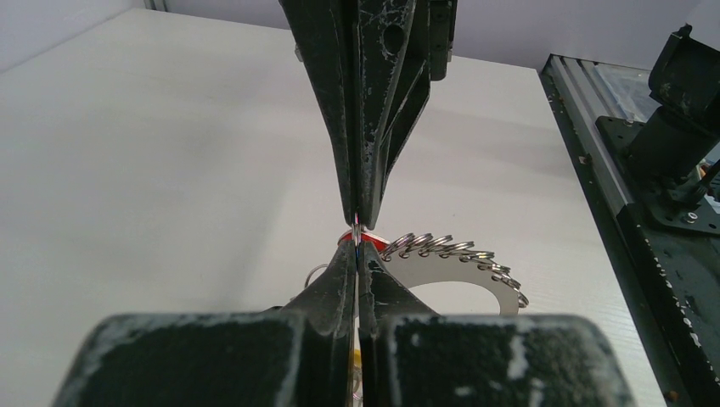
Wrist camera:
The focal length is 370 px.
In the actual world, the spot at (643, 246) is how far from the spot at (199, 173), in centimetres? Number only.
42.5
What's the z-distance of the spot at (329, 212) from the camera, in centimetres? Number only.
33.3
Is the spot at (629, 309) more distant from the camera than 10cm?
Yes.
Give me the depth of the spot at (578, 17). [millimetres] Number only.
593
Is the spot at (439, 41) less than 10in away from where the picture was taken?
Yes.
